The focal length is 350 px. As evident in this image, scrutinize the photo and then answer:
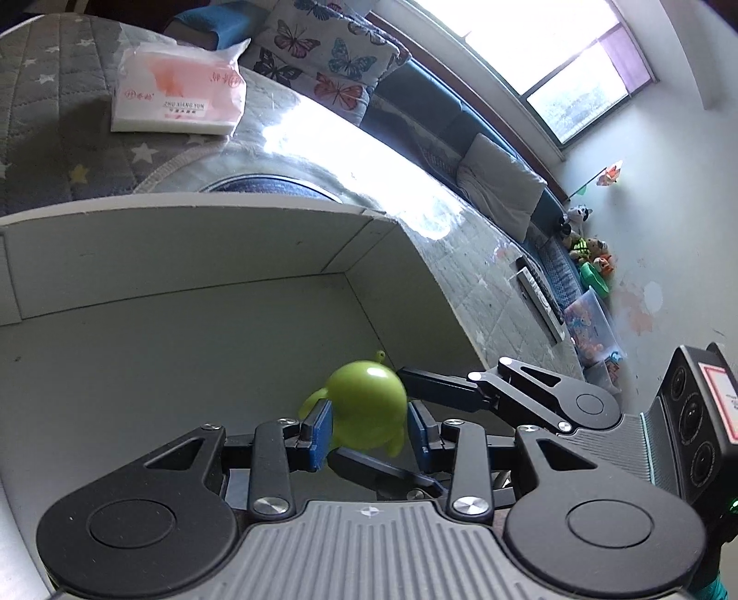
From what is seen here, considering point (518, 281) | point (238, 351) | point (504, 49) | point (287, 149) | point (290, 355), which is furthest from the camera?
point (504, 49)

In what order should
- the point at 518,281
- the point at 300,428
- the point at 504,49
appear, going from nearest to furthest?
the point at 300,428 → the point at 518,281 → the point at 504,49

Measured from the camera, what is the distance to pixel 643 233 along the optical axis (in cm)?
173.0

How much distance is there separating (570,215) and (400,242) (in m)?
2.52

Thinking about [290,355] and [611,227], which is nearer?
[290,355]

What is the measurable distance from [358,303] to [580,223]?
2.52 meters

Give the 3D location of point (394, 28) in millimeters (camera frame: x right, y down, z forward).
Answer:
(139, -1785, 1501)

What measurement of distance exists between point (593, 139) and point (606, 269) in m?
1.32

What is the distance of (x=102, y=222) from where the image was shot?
0.10 metres

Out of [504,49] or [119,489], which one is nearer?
[119,489]

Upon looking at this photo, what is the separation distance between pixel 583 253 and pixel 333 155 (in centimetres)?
223.4

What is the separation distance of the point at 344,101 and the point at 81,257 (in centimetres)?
143.3

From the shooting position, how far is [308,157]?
1.137 feet

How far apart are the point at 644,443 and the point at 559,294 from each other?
7.004 feet

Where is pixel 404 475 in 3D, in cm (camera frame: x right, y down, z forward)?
(1.4, 6.5, 13.7)

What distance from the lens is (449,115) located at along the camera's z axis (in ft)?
5.19

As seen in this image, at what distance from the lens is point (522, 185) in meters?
1.78

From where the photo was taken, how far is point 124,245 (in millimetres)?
124

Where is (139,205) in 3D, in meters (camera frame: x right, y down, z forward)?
(-0.096, -0.049, 0.112)

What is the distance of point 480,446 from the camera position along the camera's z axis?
0.09m

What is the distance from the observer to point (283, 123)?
35.3 cm

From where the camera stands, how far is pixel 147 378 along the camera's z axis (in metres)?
0.15

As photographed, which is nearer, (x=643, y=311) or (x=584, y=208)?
(x=643, y=311)
